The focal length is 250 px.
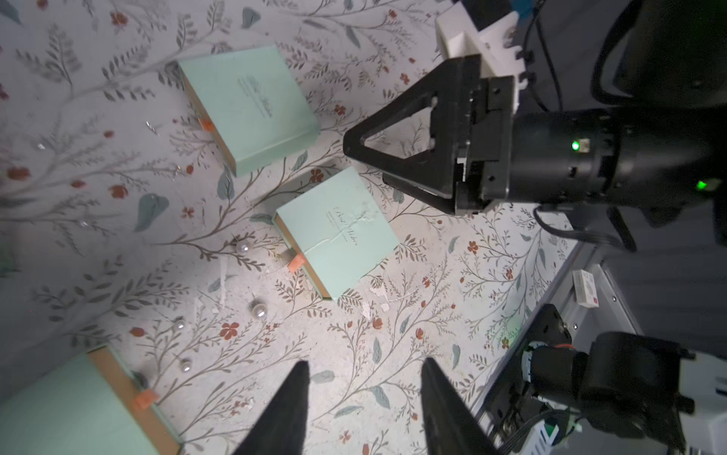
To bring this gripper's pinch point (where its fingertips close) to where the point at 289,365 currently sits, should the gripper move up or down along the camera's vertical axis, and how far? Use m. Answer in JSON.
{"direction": "down", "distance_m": 0.067}

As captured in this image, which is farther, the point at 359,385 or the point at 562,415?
the point at 562,415

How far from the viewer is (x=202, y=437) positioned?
0.641 ft

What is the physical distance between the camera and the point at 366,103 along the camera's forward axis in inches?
13.08

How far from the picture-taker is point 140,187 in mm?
211

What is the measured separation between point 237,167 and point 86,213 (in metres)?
0.111

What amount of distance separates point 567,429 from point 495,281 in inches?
8.81

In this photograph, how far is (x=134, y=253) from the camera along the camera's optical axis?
200 millimetres

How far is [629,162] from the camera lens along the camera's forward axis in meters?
0.131

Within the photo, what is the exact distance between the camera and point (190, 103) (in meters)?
0.241

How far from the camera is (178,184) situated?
0.733ft

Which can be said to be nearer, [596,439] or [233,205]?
[233,205]

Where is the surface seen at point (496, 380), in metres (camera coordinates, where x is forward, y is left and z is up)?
(0.331, -0.173, -0.186)

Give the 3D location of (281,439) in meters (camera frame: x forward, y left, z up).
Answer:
(0.065, 0.021, -0.050)

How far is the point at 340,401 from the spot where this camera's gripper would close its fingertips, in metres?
0.184

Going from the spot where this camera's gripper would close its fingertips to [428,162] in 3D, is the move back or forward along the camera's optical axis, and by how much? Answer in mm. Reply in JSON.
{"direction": "forward", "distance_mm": 43}

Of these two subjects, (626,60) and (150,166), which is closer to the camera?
(626,60)

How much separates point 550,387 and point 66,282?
1.574ft

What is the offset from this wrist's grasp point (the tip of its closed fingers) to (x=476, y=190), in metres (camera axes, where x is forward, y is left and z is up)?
(0.070, -0.073, 0.073)

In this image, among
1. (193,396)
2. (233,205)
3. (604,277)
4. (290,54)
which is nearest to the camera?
(193,396)

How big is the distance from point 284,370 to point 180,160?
0.652 ft

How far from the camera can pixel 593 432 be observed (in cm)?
38.9

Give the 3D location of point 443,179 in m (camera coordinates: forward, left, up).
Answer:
(0.135, -0.043, 0.024)

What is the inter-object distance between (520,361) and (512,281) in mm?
102

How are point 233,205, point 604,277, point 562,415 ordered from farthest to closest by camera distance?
1. point 604,277
2. point 562,415
3. point 233,205

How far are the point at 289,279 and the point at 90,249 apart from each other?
14.7 centimetres

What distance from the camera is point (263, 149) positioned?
0.227 meters
